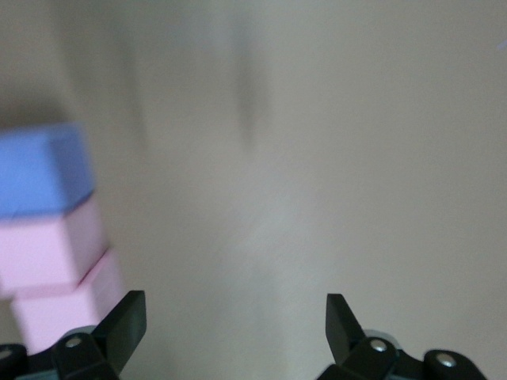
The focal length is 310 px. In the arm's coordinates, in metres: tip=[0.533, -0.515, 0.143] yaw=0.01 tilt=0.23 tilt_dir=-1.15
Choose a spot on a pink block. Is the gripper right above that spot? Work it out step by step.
Pink block: pixel (48, 252)
Going straight down, the gripper lands at: (231, 213)
Error right in the image ≈ -0.147 m
Error up in the image ≈ -0.005 m
Image right, in the arm's axes = (cos(yaw), sin(yaw)) = (cos(0.01), sin(0.01)) = (1.000, 0.010)
Image up, in the arm's axes = (-sin(yaw), cos(yaw)) = (-0.010, 1.000)
Move = error right × image right + error up × image up = -0.147 × (1.000, 0.010) + (-0.005) × (-0.010, 1.000) = (-0.147, -0.006) m
Target = tip + move = (0.533, -0.515) + (-0.147, -0.006) = (0.386, -0.521) m
Length of the move = √((-0.147)² + (-0.006)²) = 0.147 m
Lined up (within 0.02 m)? 0.147 ≥ 0.02, so no
